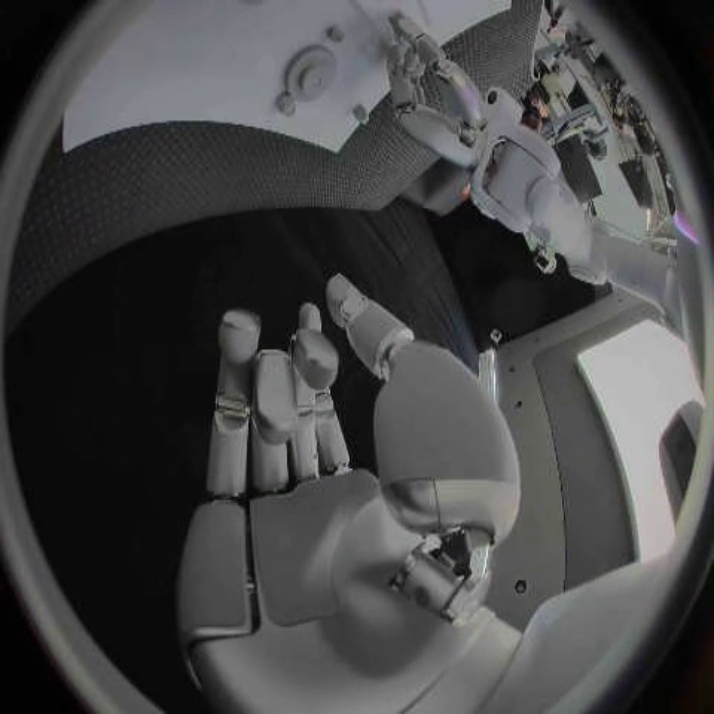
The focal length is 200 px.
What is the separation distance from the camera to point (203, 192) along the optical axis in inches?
7.63

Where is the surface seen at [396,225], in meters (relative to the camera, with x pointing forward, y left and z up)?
(1.708, -0.426, 0.981)

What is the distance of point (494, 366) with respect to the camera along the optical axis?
293.6cm

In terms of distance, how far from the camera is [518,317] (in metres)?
2.624

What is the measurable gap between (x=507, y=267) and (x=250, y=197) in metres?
3.432

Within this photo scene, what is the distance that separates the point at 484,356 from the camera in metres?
3.207

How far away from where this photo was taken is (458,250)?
2.579 metres

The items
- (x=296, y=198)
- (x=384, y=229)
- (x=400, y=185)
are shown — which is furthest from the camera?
(x=384, y=229)

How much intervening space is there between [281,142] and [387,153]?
0.302 meters

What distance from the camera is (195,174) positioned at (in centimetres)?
16.2

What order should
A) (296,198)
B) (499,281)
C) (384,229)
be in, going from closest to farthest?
(296,198), (384,229), (499,281)

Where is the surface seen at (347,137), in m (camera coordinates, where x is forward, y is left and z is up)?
(0.274, 0.006, 0.308)

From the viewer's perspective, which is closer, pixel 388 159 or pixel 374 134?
pixel 374 134

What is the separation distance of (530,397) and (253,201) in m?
3.388

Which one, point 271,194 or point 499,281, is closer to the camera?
point 271,194

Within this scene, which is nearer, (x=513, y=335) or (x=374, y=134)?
(x=374, y=134)

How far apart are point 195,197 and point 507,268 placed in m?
3.533

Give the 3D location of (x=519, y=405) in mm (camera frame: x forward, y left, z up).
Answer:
(2264, -2434, -568)

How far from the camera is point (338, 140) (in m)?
0.272

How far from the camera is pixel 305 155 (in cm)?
26.7

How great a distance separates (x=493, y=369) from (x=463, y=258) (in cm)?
157.5

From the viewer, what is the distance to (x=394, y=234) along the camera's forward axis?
1.670m

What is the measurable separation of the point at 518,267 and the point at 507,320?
29.10 inches
